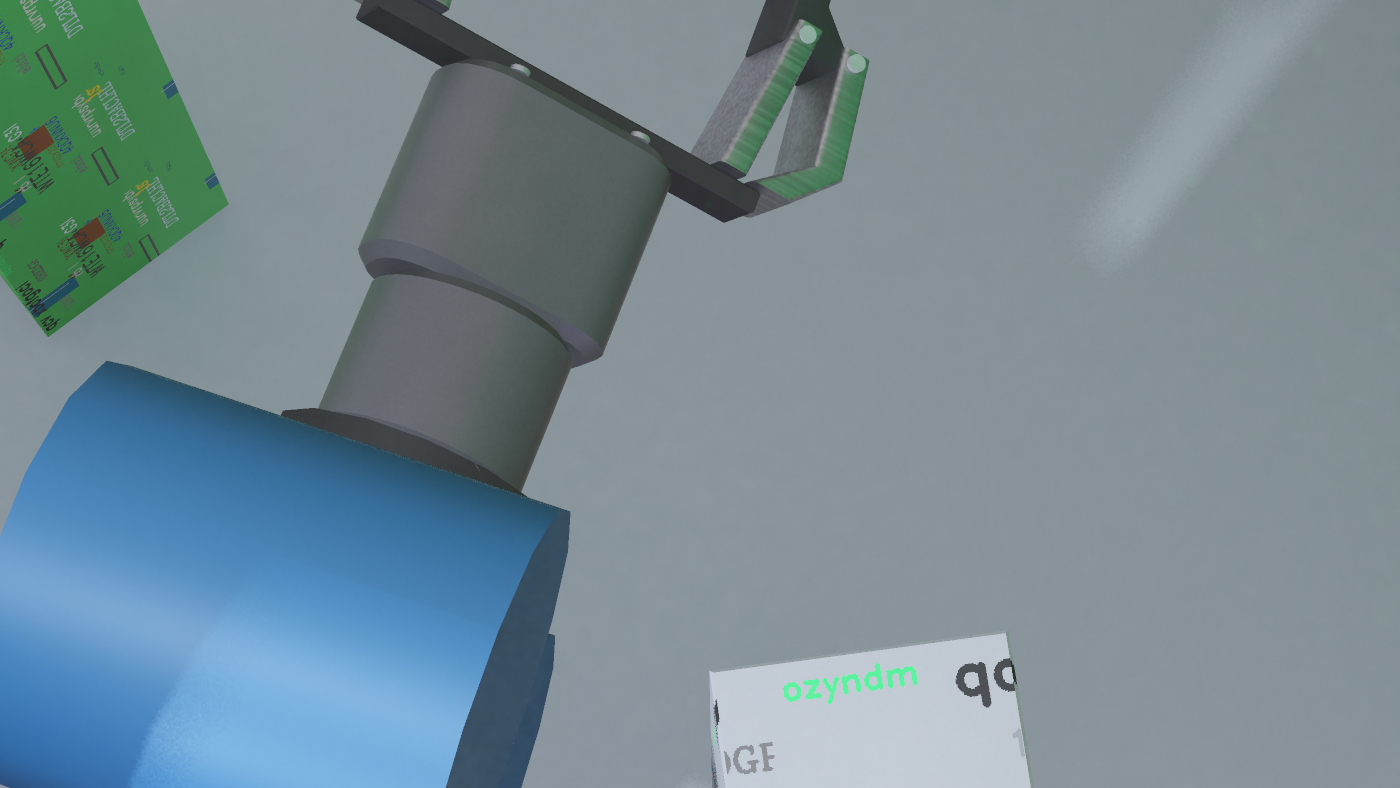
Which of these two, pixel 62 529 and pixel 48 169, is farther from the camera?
pixel 48 169

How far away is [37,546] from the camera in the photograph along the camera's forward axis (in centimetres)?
62.2

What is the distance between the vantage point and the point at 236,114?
103.9 cm

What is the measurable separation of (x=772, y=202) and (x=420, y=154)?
0.094 m

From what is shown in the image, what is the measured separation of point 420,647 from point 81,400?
0.083 meters

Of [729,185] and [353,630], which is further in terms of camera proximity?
[729,185]

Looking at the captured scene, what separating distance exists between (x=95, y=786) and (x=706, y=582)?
382mm

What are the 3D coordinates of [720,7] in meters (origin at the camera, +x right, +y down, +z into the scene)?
(0.006, -0.121, 1.047)

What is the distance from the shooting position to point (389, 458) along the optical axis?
2.129 ft

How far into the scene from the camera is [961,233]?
1.027 meters

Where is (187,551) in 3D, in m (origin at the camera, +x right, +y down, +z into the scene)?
(-0.095, 0.029, 0.622)

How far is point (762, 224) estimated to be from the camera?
1.028m

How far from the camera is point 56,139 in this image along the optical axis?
0.906 metres

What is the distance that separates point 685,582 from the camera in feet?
3.276

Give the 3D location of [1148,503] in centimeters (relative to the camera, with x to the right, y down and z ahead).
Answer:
(13.4, 3.3, 100.4)

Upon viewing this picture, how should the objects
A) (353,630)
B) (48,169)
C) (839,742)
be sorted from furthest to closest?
1. (48,169)
2. (839,742)
3. (353,630)

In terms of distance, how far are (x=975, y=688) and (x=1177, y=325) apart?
26.0 centimetres

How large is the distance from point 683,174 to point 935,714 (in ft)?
0.472

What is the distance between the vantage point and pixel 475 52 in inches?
31.16

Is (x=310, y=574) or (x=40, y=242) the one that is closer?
(x=310, y=574)

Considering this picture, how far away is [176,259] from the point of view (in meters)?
1.026

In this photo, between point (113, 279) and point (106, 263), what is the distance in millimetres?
15

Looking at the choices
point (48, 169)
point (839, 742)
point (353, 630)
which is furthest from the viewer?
point (48, 169)
